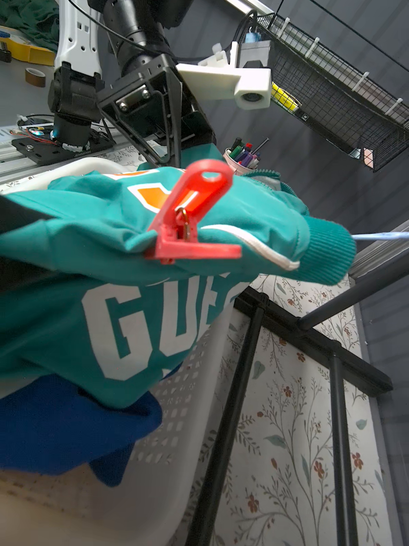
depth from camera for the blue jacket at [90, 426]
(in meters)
0.155
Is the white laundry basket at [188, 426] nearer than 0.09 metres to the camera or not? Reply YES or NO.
NO
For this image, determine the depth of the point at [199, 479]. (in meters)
0.270
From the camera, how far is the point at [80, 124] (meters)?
0.430
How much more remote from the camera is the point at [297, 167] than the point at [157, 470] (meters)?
0.430
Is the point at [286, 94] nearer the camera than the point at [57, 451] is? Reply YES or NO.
NO
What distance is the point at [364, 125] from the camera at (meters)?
0.495
